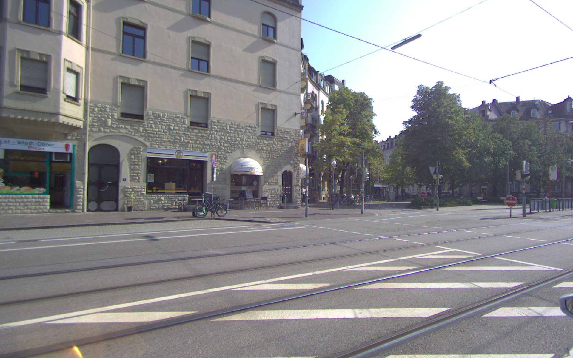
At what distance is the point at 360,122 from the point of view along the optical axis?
123 ft

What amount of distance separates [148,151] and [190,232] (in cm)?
906

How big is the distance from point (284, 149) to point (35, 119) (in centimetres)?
1431

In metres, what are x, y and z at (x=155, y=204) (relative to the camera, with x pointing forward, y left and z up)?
(17.39, 7.85, -1.32)

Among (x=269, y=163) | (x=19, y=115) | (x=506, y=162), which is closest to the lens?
(x=19, y=115)

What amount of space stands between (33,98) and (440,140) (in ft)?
106

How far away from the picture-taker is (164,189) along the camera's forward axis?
1777 cm

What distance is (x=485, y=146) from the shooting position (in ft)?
114

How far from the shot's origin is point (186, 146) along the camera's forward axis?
18.5 metres

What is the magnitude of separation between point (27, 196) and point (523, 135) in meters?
53.8

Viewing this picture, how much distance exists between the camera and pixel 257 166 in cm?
2004

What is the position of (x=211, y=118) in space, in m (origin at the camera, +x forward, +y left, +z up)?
(19.32, 5.06, 3.96)

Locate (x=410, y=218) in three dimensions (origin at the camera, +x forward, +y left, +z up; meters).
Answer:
(15.70, -6.52, -1.90)

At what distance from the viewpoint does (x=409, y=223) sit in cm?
1330

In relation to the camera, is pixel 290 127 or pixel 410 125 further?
pixel 410 125

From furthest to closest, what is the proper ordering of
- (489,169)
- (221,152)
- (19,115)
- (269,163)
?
(489,169) → (269,163) → (221,152) → (19,115)

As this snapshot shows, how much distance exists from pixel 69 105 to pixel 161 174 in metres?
8.64

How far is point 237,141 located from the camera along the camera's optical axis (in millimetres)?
20244

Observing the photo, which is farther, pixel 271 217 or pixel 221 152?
pixel 221 152

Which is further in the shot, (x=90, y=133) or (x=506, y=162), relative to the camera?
(x=506, y=162)

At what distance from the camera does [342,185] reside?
4890 centimetres

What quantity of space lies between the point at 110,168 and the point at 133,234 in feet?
27.7

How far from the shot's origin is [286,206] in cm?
2131
